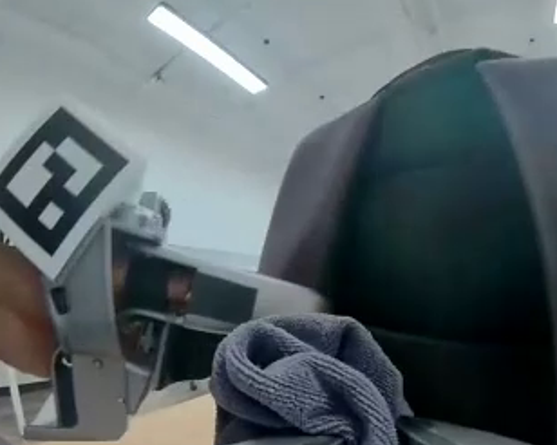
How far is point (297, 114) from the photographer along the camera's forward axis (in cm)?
391.9

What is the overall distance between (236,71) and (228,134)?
1.836 m

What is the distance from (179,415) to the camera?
1.650ft

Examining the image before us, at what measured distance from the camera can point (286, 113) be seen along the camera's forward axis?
3.901 m

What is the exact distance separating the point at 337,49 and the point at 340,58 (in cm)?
13.4

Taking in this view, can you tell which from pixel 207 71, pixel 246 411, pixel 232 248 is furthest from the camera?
pixel 232 248

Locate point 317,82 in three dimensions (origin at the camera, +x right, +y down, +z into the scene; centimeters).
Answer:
(38.6, -173.1, 333.9)

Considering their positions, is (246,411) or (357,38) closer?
(246,411)

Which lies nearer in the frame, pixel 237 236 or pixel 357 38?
pixel 357 38

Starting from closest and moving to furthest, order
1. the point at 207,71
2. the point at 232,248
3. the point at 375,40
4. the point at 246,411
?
the point at 246,411, the point at 375,40, the point at 207,71, the point at 232,248

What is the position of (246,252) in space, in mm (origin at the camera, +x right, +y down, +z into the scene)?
(-497, 453, 4421)

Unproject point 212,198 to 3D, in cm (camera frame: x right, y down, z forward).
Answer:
(-91.9, -34.5, 406.5)

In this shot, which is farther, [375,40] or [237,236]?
[237,236]

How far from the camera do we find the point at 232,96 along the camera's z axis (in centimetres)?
361.6

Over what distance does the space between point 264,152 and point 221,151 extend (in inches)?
31.54

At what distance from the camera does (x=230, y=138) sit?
171.73 inches

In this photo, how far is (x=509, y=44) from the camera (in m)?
2.131

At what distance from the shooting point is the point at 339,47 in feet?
9.241

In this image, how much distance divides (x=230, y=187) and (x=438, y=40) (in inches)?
128.21

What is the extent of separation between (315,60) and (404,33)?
3.367 ft

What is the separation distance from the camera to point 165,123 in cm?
362.4

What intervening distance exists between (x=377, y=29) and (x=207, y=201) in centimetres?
291.0

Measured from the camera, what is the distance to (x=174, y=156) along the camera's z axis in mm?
3697
